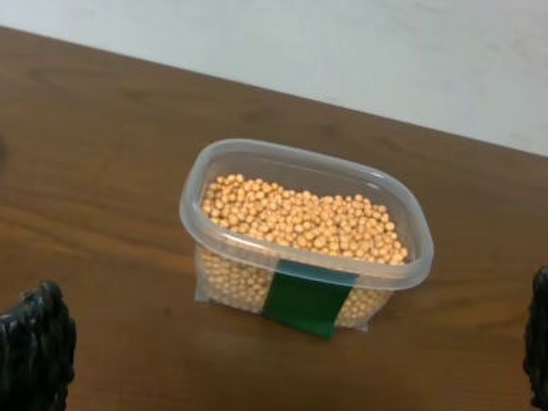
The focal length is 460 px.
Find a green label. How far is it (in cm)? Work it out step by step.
Position in the image: (305, 301)
Opposite edges: (271, 283), (342, 307)
Size in the image = √((342 - 271)² + (307 - 283)²) = 75 px
True size ≈ 4.6 cm
Depth = focal length × true size / size in the image = 460 × 4.6 / 75 = 28.2 cm
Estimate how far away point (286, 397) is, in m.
0.254
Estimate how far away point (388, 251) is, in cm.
29.8
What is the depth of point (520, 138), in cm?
65.9
